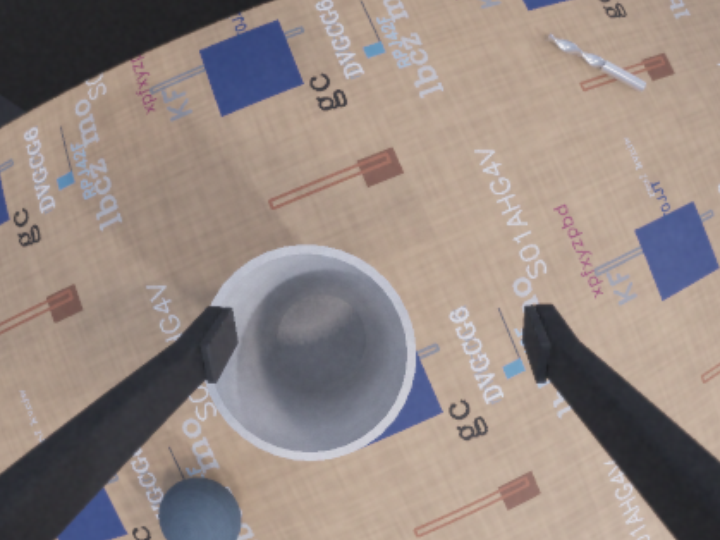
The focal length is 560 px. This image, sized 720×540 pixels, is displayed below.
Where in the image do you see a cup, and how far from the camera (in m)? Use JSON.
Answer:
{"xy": [313, 353], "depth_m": 0.281}

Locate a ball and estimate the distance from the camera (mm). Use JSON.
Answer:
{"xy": [200, 518], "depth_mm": 238}

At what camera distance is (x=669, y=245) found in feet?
0.962

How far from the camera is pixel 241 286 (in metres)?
0.192

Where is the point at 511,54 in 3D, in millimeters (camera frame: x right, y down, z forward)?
(87, -126, 300)

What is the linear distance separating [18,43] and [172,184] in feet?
1.861

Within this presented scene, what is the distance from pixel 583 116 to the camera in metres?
0.298

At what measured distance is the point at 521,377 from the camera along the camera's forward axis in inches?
11.27

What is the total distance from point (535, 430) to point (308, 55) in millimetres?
244

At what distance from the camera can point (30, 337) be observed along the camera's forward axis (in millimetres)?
283

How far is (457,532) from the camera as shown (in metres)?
0.280

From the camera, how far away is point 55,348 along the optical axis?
0.927ft

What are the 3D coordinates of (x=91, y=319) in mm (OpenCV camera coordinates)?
(-149, 28, 284)

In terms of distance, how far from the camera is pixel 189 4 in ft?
2.415
